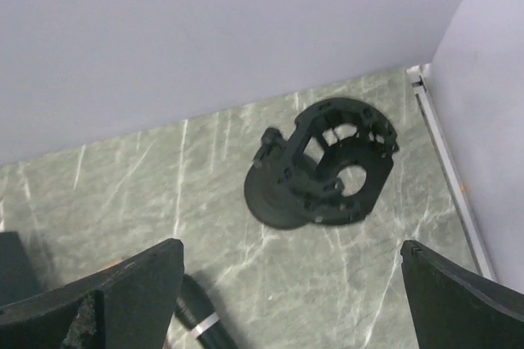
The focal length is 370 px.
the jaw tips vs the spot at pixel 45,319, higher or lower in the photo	higher
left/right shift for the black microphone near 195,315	122 mm left
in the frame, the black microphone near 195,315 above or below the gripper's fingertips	below
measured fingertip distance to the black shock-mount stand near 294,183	147 mm
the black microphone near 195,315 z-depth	433 mm
